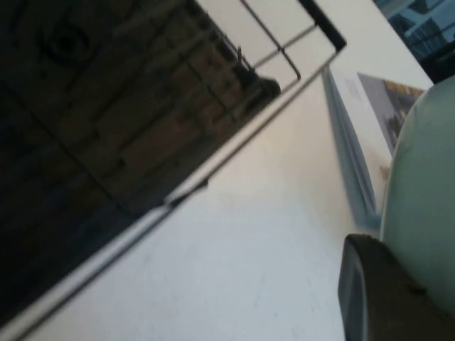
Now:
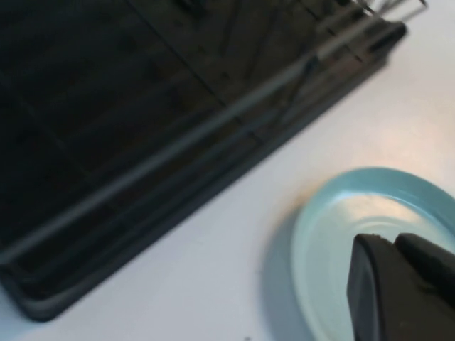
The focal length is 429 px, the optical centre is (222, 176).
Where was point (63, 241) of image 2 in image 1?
out of view
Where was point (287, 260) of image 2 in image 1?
out of view
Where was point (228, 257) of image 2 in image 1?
out of view
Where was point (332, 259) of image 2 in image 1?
out of view
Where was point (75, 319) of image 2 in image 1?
out of view
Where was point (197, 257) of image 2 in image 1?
out of view
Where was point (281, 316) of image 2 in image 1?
out of view
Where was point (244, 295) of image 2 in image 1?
out of view
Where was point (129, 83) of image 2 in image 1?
out of view
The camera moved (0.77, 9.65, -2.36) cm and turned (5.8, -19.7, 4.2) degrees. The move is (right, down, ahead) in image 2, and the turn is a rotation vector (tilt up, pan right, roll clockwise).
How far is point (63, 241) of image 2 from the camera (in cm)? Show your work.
Same point in image 1: out of view, so can't triangulate
Depth ≈ 27.3 cm
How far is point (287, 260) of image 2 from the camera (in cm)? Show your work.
Same point in image 1: out of view, so can't triangulate
Depth ≈ 31.0 cm
